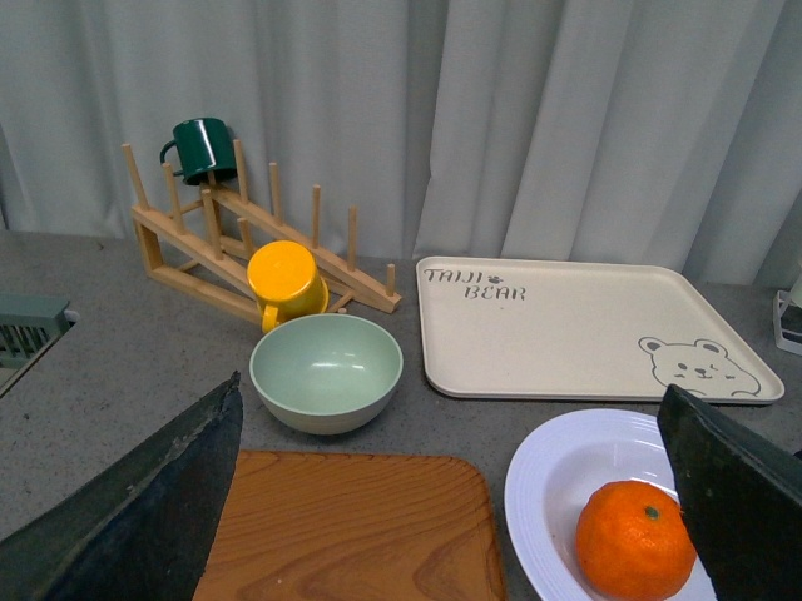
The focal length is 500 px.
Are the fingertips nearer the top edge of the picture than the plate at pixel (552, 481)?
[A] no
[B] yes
B
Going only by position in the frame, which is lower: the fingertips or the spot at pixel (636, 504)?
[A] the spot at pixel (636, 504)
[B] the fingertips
A
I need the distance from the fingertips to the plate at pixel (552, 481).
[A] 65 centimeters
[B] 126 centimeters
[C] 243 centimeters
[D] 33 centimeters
D
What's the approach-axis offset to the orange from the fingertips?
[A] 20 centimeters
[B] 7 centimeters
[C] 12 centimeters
C
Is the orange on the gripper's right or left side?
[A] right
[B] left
A
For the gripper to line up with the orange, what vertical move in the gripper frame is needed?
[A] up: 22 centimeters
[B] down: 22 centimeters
B
